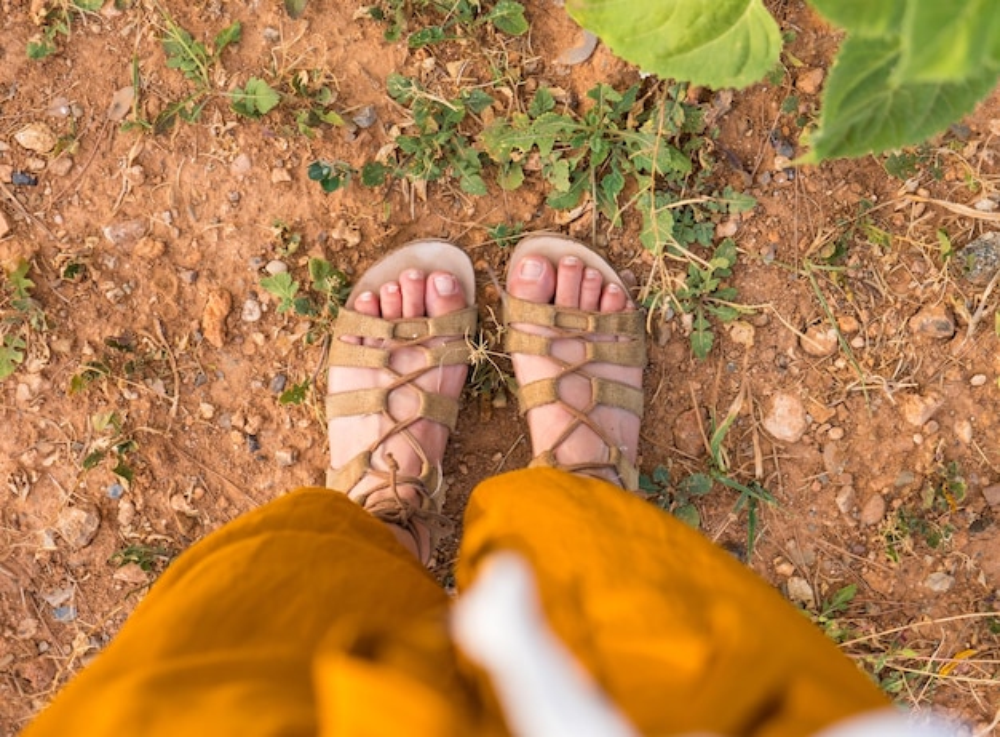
(1) Does the brown leather sandal at (x=374, y=400) have a width larger than 5 cm? (yes/no)
Solution: Yes
(2) Checking: how far is the brown leather sandal at (x=374, y=400) from my camera right now?
Solution: The brown leather sandal at (x=374, y=400) has a depth from the camera of 88.1 cm.
